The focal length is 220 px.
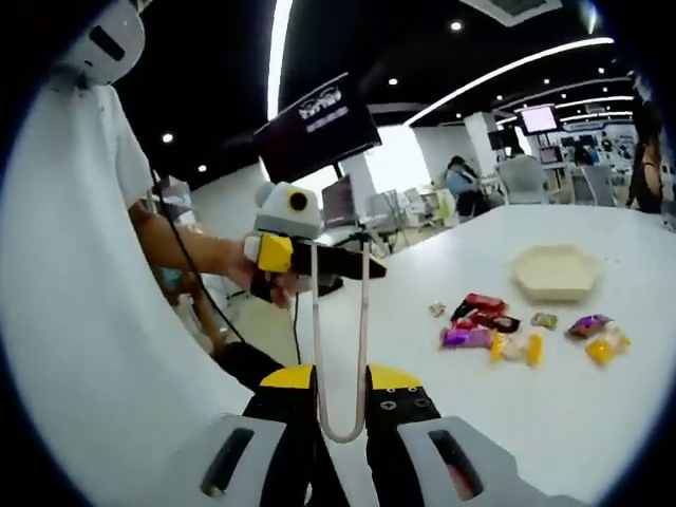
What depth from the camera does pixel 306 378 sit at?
91 millimetres

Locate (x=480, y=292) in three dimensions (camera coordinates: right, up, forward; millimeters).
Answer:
(267, -59, 371)

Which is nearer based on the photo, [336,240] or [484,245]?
[484,245]

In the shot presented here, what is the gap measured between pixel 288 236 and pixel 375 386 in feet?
0.68

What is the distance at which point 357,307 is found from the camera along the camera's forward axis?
508 millimetres

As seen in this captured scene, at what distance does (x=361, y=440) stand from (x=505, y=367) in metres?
0.19

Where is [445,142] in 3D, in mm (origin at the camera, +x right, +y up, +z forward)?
(2862, 3321, 5080)

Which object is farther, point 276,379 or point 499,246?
point 499,246

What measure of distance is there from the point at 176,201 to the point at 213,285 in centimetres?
144.9

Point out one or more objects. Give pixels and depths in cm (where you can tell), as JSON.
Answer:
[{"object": "dark screen", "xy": [317, 127], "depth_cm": 83.0}, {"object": "cream hexagonal dish", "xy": [555, 273]}]

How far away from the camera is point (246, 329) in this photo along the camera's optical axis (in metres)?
2.46

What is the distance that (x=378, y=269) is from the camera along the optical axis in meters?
0.18

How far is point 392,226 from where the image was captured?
2.78m

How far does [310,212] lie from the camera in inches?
10.38

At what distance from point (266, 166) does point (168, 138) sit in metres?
2.24

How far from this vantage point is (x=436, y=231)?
3835 millimetres

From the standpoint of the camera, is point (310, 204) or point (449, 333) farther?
point (449, 333)

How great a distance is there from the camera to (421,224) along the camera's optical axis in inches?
174.66
